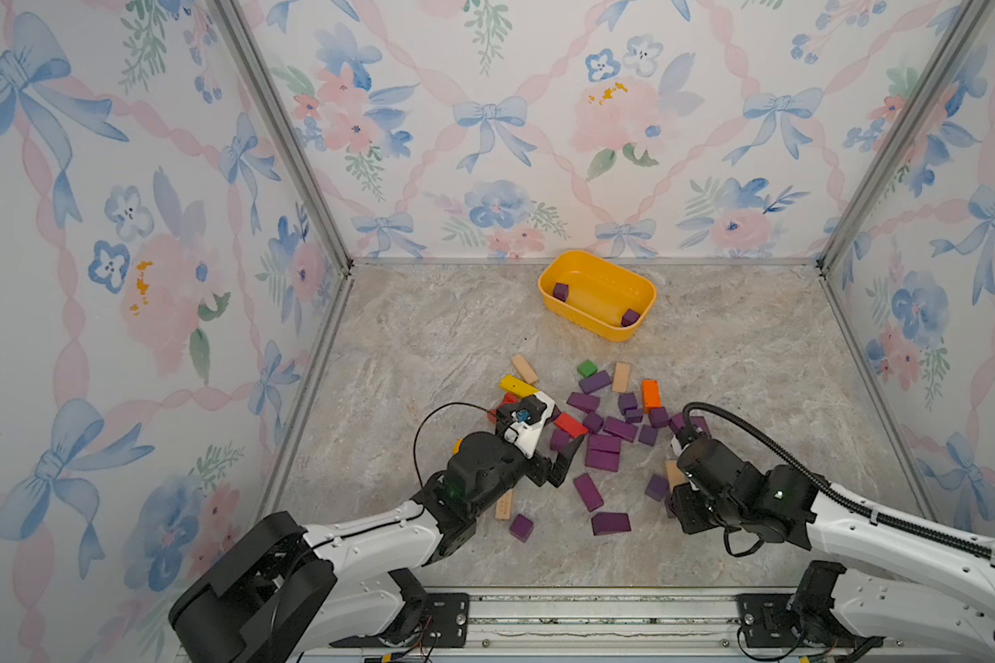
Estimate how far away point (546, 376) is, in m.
1.033
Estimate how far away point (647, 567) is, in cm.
80.9
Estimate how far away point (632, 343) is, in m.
1.087
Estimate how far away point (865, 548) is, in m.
0.517
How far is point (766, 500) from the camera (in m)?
0.579
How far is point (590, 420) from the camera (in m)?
0.947
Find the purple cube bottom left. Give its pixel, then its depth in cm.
(521, 526), 82.5 cm
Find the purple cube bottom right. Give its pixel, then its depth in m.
(658, 487), 0.866 m
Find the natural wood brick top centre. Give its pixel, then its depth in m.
(621, 377), 1.024 m
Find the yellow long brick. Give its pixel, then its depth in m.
(518, 387), 1.002 m
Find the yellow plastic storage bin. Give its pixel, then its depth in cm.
(601, 290), 116.6 cm
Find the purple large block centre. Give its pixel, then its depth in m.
(601, 452), 0.927 m
